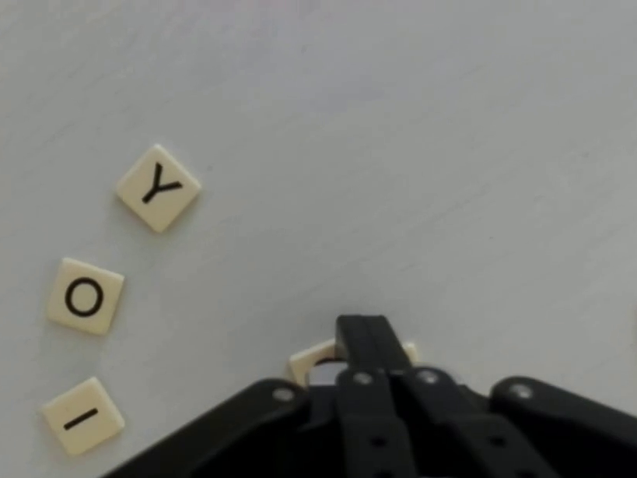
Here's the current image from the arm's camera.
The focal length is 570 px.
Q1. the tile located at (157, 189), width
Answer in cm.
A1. Around 1.9 centimetres, I'd say.

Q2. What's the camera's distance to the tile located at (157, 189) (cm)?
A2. Somewhere near 16.4 centimetres.

